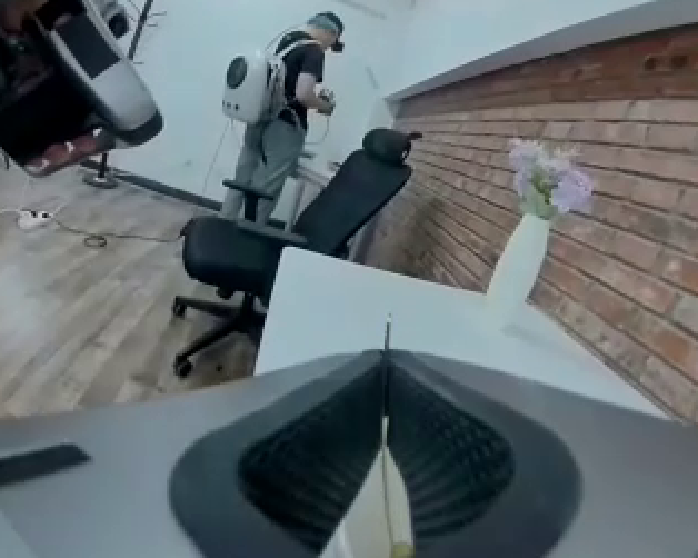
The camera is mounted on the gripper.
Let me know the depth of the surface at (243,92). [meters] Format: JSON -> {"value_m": 1.63}
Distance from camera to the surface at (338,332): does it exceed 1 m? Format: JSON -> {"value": false}
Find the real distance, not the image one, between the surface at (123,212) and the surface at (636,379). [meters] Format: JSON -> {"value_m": 2.83}
